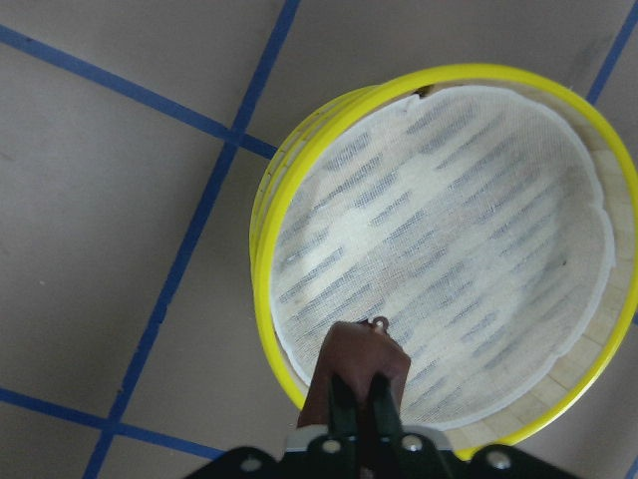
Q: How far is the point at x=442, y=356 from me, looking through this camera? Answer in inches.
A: I'd say 11.6 inches.
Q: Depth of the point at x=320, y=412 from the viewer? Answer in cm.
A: Estimated at 14.0 centimetres.
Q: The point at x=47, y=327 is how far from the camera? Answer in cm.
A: It's about 33.1 centimetres away.
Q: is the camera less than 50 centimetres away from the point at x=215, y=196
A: Yes.
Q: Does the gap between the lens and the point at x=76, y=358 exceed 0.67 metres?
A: No.
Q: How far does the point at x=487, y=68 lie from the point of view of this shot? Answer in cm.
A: It's about 22.8 centimetres away.
